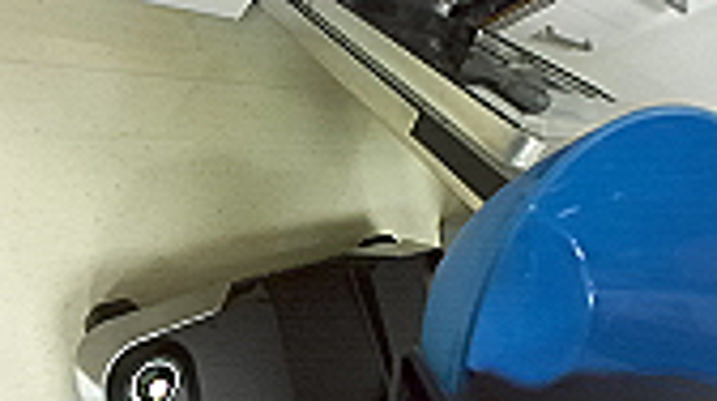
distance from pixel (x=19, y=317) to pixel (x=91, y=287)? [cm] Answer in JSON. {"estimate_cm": 10.4}
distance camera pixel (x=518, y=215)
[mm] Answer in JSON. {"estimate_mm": 147}
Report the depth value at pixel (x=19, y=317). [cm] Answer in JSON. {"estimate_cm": 62.8}
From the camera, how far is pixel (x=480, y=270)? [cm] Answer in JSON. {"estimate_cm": 15.7}
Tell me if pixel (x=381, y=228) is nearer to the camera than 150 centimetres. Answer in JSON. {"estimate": true}
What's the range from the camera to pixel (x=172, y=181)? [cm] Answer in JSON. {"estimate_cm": 79.4}
